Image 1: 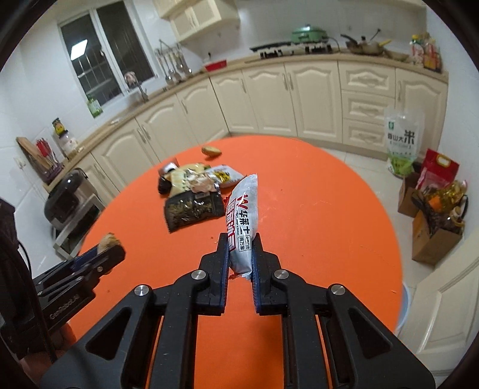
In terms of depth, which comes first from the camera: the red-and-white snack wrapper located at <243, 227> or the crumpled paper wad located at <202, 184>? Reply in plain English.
The nearer one is the red-and-white snack wrapper.
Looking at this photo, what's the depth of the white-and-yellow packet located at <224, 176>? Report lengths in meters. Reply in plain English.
Somewhere near 0.295 m.
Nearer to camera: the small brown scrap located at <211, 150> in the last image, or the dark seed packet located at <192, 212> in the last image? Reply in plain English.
The dark seed packet is the nearer one.
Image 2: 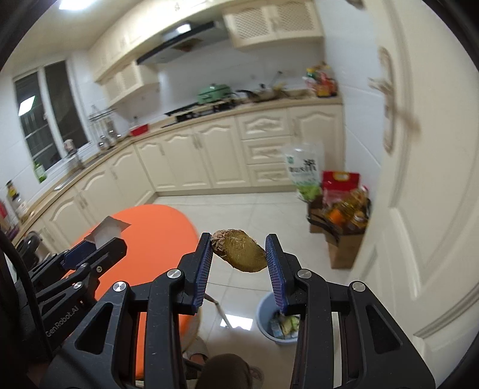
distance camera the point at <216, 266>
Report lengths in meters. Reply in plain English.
That's 1.176 m.
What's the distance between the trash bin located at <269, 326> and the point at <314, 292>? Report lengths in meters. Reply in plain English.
Around 0.847 m, point to point.
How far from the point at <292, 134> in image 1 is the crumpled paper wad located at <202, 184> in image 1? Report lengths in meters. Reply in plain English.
About 1.480 m, straight-line.
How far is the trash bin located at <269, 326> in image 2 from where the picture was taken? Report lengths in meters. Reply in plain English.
About 0.686 m from the camera.
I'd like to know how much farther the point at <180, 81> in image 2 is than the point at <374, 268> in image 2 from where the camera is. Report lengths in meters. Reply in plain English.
1.321 m, approximately.
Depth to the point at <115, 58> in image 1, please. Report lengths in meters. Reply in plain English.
1.284 m, roughly.
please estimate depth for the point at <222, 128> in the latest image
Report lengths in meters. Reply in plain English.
Estimated at 1.458 m.
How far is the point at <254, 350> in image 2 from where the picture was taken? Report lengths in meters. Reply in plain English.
Around 0.653 m.
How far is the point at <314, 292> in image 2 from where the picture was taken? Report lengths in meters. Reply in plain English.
Estimated at 0.069 m.
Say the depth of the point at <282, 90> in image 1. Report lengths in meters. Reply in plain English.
1.286 m from the camera.
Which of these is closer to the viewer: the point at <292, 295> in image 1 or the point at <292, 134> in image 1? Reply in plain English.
The closer one is the point at <292, 295> in image 1.
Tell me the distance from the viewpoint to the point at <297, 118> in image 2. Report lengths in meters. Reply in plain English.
Estimated at 1.247 m.
